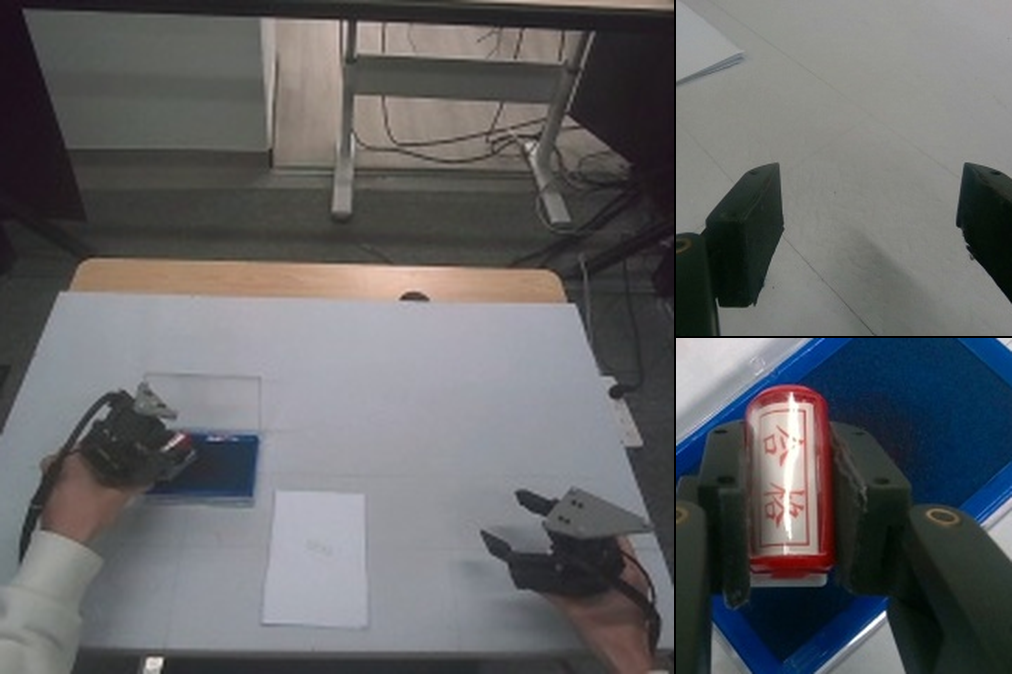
How much farther the spot at (1007, 522) is than the spot at (734, 405) from the camera: 2.2 cm.
The Euclidean distance from the little stamp @ (788, 482) to the spot at (1007, 522) measures 8.7 cm.
Of the spot at (773, 556) and the spot at (971, 437), the lower depth value goes to the spot at (773, 556).
The little stamp @ (788, 482) has a depth from the camera of 9.9 cm.
